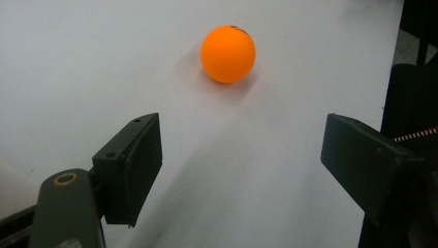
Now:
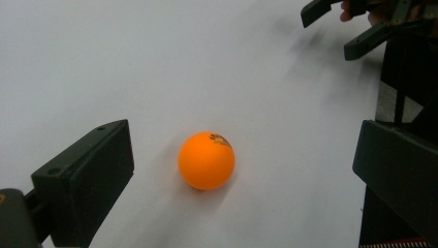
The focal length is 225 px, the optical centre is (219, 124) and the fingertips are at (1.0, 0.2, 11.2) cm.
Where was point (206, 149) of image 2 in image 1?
[228, 39]
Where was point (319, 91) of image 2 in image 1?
[337, 8]
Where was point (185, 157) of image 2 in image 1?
[208, 51]
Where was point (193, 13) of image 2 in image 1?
out of view
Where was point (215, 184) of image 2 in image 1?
[239, 75]
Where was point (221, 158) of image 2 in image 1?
[243, 47]
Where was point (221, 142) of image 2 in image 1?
[242, 31]
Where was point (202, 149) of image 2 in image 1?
[225, 39]
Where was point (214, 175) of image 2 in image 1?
[237, 65]
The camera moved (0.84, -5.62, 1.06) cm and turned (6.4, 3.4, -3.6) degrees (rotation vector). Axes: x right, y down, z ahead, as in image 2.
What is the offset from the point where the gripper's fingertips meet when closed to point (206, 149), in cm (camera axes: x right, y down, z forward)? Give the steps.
Match in image 1: (228, 39)
Lens distortion: small
Corrected for the turn = (228, 39) rotated by (-6.4, -3.4, 3.6) degrees = (219, 67)
Shift in y = 67 - 149 = -82 px
Pixels from centre = 67 - 124 = -57 px
Depth = (focal length * move down - pixels from centre * move ahead) / shift = (225 * (-5.62) - (-57) * 1.06) / (-82) = (-1264.5 - (-60.42)) / (-82) = -1204.08 / (-82) = 14.7 cm
Right of the camera = (x - centre x) * depth / focal length = (206 - 219) * 14.7 / 225 = -0.8 cm
Down from the camera = (y - centre y) * depth / focal length = (149 - 124) * 14.7 / 225 = 1.6 cm
From the fingertips = (right, down, depth) - fingertips = (-0.8, 1.6, 14.7) - (1.0, 0.2, 11.2) = (-1.8, 1.4, 3.5) cm
If I closed now, would that point be between the fingertips? no
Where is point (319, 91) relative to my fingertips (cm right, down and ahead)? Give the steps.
Match in image 1: (337, 8)
Lens distortion: small
Corrected for the turn = (337, 8) rotated by (-6.4, -3.4, 3.6) degrees = (321, 47)
Shift in y = 47 - 91 = -44 px
Pixels from centre = 47 - 124 = -77 px
Depth = (focal length * move down - pixels from centre * move ahead) / shift = (225 * (-5.62) - (-77) * 1.06) / (-44) = (-1264.5 - (-81.62)) / (-44) = -1182.88 / (-44) = 26.9 cm
Right of the camera = (x - centre x) * depth / focal length = (319 - 219) * 26.9 / 225 = 12.0 cm
Down from the camera = (y - centre y) * depth / focal length = (91 - 124) * 26.9 / 225 = -3.9 cm
From the fingertips = (right, down, depth) - fingertips = (12.0, -3.9, 26.9) - (1.0, 0.2, 11.2) = (11.0, -4.1, 15.7) cm
If I closed now, would that point be between the fingertips? no
